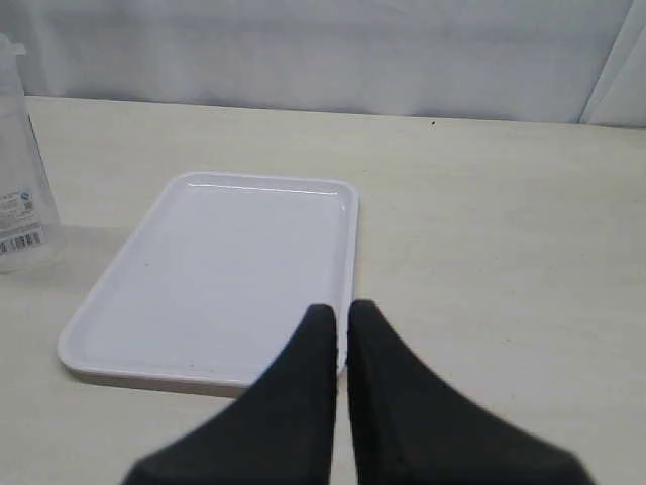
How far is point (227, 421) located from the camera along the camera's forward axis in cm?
6.7

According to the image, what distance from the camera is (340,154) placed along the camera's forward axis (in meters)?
0.626

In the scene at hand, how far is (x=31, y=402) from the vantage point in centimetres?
32.3

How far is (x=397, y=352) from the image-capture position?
0.089 meters

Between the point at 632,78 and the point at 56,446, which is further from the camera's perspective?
the point at 632,78

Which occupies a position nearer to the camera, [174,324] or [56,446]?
[56,446]

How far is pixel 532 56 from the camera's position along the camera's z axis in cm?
67.7

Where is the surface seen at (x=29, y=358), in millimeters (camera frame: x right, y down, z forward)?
(-205, 95, 353)

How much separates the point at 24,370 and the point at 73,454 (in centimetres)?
8.2

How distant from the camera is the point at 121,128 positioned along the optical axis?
2.200 feet

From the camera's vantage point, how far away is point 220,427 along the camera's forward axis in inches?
2.55

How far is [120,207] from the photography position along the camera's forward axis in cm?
51.3

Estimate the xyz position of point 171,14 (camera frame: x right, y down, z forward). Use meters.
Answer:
(-0.210, -0.290, 0.698)

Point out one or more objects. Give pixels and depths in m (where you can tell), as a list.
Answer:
- clear container [20, 193]
- tray [101, 327]: 0.374 m

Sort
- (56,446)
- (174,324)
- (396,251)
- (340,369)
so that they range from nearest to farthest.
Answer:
1. (340,369)
2. (56,446)
3. (174,324)
4. (396,251)

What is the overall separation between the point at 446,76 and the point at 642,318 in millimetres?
421

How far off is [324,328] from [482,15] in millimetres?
659

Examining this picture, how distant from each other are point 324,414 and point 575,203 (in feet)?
1.820
